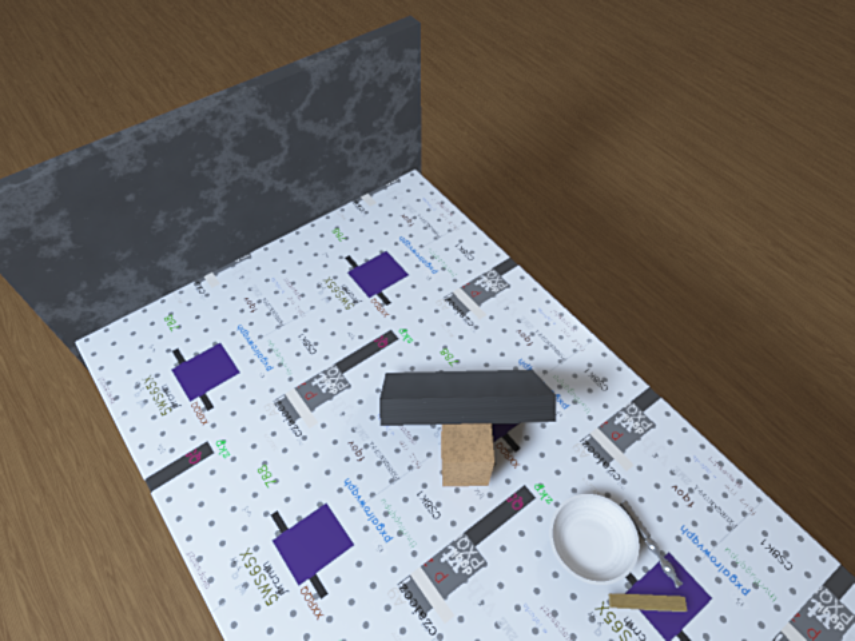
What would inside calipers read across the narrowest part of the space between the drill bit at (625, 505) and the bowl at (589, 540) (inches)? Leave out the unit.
0.5
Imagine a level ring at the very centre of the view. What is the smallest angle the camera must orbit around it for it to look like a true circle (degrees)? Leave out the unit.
35
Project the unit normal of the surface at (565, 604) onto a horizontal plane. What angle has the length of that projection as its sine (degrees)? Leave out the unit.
0
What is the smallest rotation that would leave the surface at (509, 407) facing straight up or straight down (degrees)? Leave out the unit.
42
